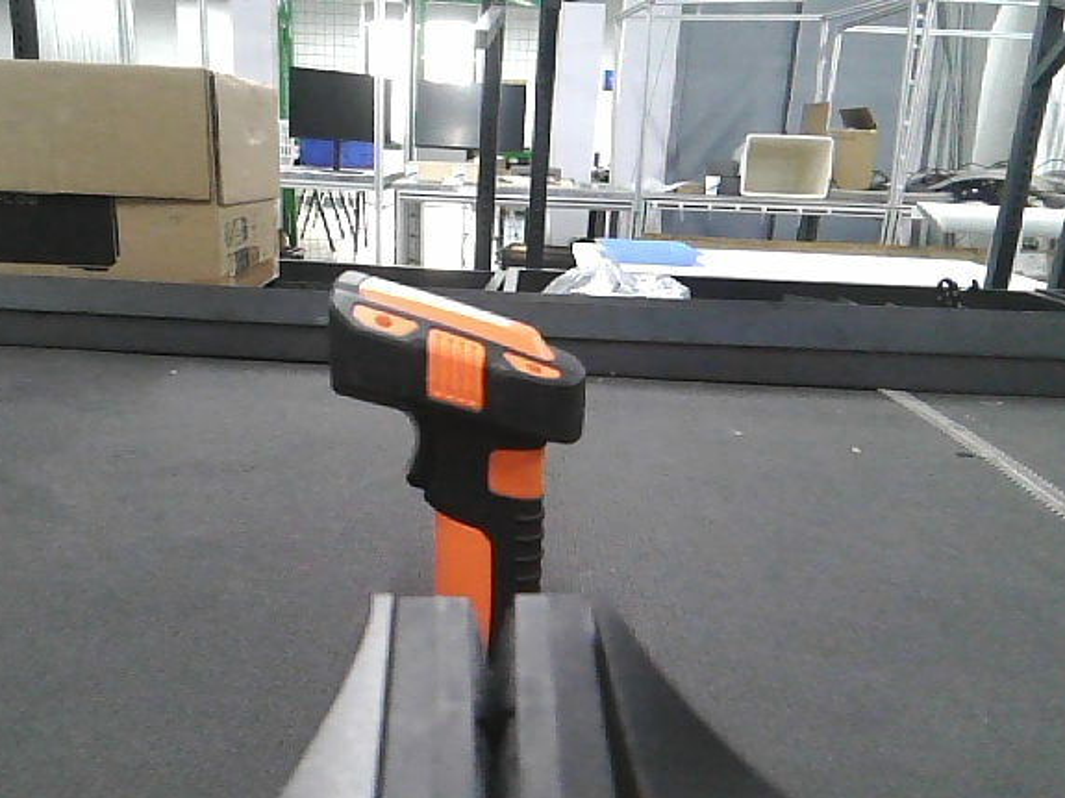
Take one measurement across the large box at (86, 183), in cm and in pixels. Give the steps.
Real span: about 21.8 cm
Edge pixels: (82, 275), (92, 66)
Span in pixels = sqrt((92 - 82)^2 + (275 - 66)^2) = 209 px
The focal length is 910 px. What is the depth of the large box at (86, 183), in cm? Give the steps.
Depth = focal length * real span / span in pixels = 910 * 21.8 / 209 = 94.9 cm
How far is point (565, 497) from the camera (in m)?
0.64
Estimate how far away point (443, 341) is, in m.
0.33
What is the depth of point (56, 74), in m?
0.94
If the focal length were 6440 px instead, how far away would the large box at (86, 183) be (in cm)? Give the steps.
Depth = focal length * real span / span in pixels = 6440 * 21.8 / 209 = 671.7 cm
